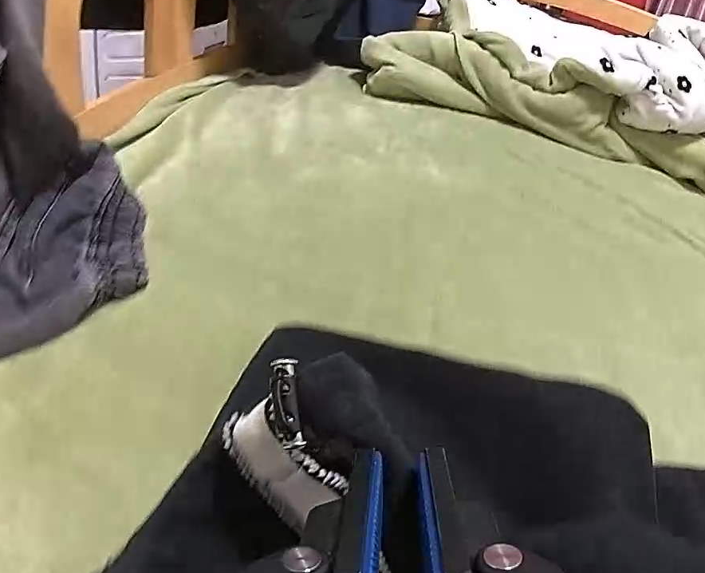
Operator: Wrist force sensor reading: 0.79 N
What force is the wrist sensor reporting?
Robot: The wrist sensor is reporting a force of 0.79 N.
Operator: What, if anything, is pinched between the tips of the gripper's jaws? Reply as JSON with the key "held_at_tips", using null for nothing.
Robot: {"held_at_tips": null}
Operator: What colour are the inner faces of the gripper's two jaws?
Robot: Bright blue
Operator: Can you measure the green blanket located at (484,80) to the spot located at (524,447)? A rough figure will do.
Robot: Somewhere around 0.64 m.
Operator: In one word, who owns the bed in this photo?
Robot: Unknown
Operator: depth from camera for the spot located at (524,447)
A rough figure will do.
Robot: Estimated at 0.21 m.
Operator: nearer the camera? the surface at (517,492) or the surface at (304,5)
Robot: Pretty sure it's the surface at (517,492).
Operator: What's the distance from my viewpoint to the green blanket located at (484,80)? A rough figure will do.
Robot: Close to 0.70 m.
